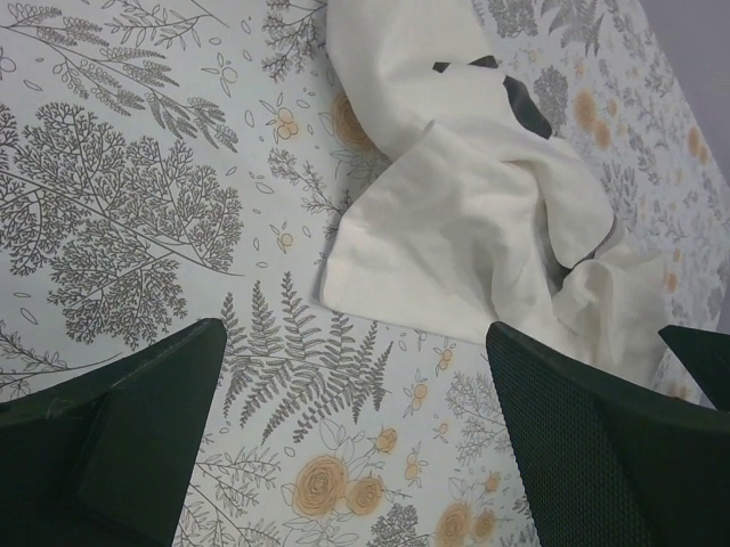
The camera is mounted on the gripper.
(1) Relative to the gripper, is the white cloth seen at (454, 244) on the left? Return a boolean.
Solution: False
